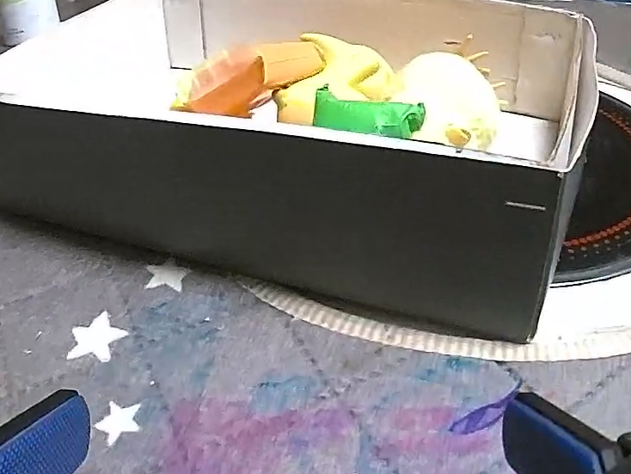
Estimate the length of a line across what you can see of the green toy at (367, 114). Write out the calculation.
Actual size: about 4.3 cm
Edge pixels: (314, 105), (422, 125)
Size in the image = sqrt((422 - 314)^2 + (125 - 105)^2) = 110 px
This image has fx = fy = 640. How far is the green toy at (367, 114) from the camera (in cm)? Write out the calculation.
Distance from the camera = focal length * actual size / size in the image = 640 * 4.3 / 110 = 25.0 cm
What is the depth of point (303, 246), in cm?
23.1
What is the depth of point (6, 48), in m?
0.581
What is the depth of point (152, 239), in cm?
26.8
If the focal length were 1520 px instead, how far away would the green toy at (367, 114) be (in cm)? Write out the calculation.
Distance from the camera = focal length * actual size / size in the image = 1520 * 4.3 / 110 = 59.4 cm
